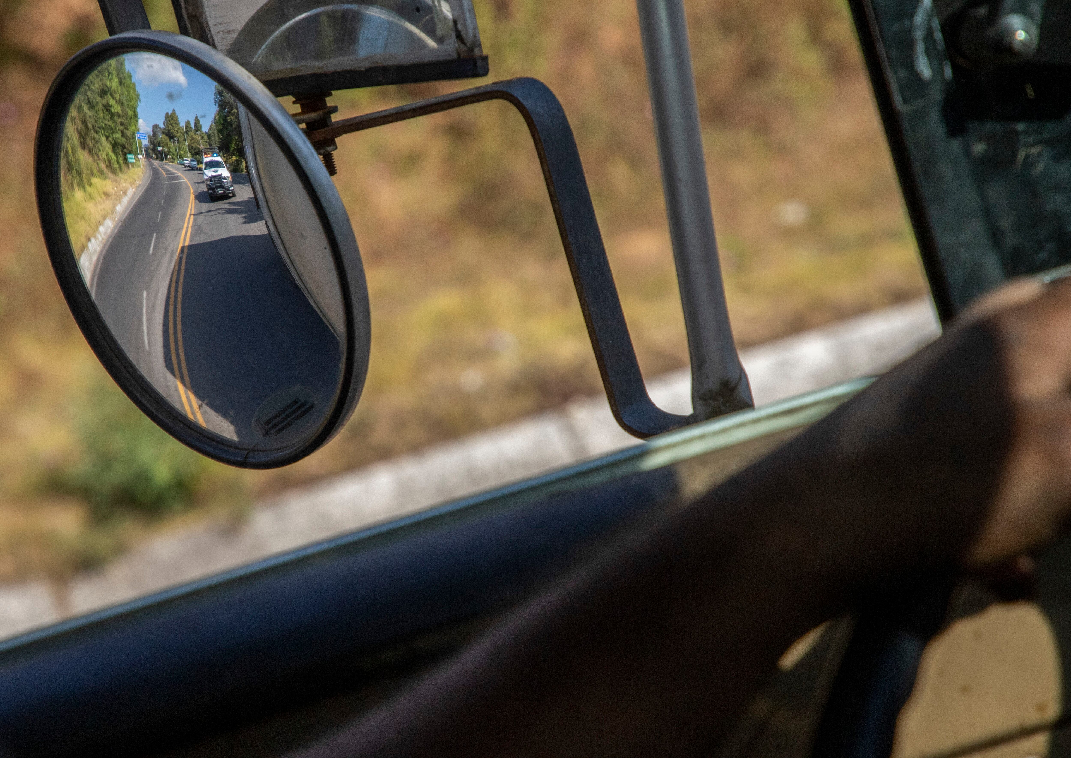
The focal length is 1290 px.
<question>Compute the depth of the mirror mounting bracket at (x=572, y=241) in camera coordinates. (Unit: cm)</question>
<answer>57.0 cm</answer>
